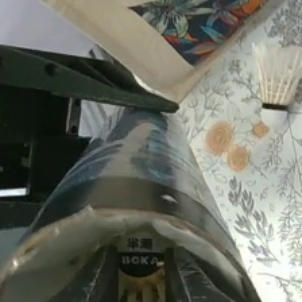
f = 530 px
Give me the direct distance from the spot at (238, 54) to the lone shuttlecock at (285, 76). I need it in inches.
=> about 4.5 in
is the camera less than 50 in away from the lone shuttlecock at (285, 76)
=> yes
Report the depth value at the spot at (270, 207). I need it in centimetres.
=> about 53.6 cm
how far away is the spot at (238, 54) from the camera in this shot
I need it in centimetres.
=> about 62.8 cm
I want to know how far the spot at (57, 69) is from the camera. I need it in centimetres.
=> about 32.5 cm
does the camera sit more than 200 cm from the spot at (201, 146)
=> no
